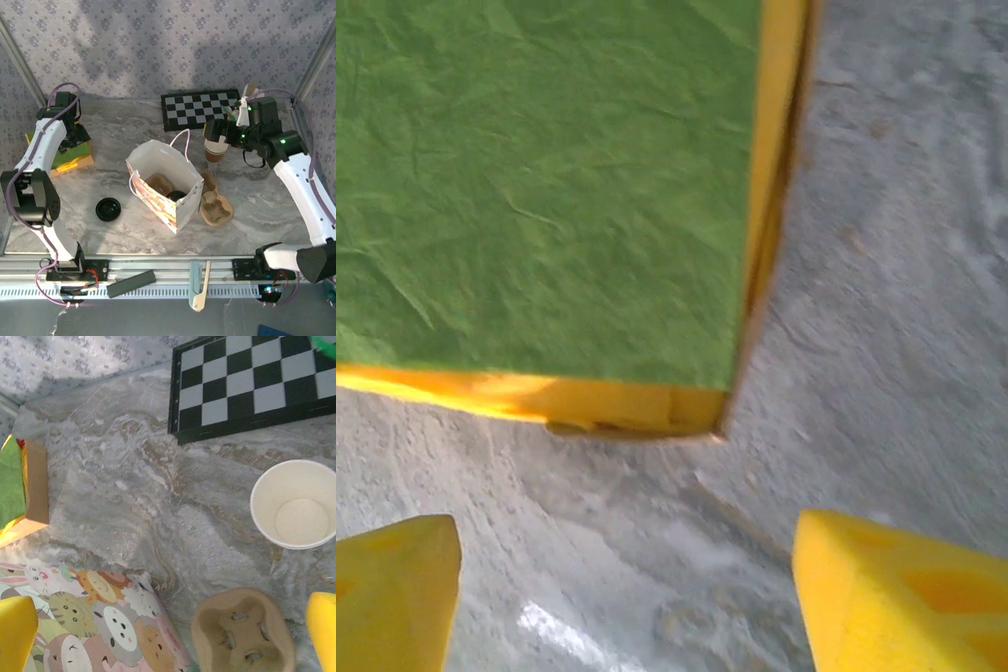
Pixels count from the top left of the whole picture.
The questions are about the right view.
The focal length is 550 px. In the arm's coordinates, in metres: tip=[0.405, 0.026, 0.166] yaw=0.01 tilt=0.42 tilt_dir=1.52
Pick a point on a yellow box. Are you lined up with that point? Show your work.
Yellow box: at (583, 399)
Going straight down, the gripper lands at: (615, 431)
Error right in the image: about -0.011 m
Error up in the image: about 0.011 m
Image right, in the arm's axes = (cos(yaw), sin(yaw)) = (cos(0.01), sin(0.01)) = (1.000, 0.010)
Image up, in the arm's axes = (-sin(yaw), cos(yaw)) = (-0.010, 1.000)
Move = error right * image right + error up * image up = -0.011 * (1.000, 0.010) + 0.011 * (-0.010, 1.000) = (-0.011, 0.011) m
New position = tip + move = (0.405, 0.026) + (-0.011, 0.011) = (0.394, 0.037) m
Distance to move = sqrt((-0.011)^2 + 0.011^2) = 0.016 m
Lined up (within 0.02 m)? 0.016 < 0.02, so yes
